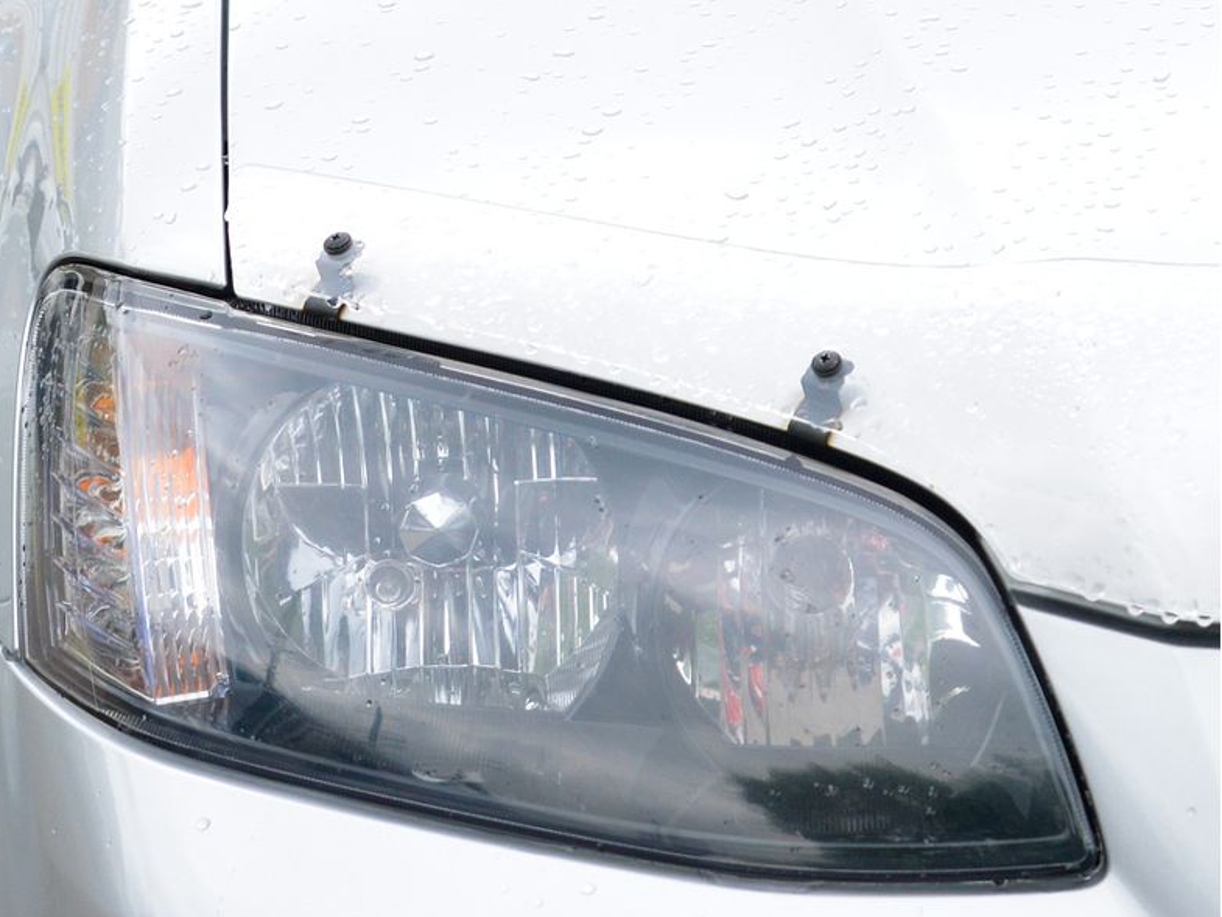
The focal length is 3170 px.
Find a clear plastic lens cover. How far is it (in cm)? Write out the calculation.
Position in the image: (519, 606)
Opposite edges: (33, 456), (1071, 777)
Span in the image = sqrt((1071 - 33)**2 + (777 - 456)**2) = 1087 px
Actual span ~ 45.4 cm
Depth = focal length * actual span / span in the image = 3170 * 45.4 / 1087 = 132.4 cm
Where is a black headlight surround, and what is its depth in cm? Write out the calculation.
Position in the image: (439, 796)
Opposite edges: (28, 497), (1067, 743)
Span in the image = sqrt((1067 - 28)**2 + (743 - 497)**2) = 1068 px
Actual span ~ 44.1 cm
Depth = focal length * actual span / span in the image = 3170 * 44.1 / 1068 = 130.9 cm
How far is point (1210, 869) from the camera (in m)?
1.217
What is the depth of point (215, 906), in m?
1.275
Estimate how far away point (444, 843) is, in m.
1.280
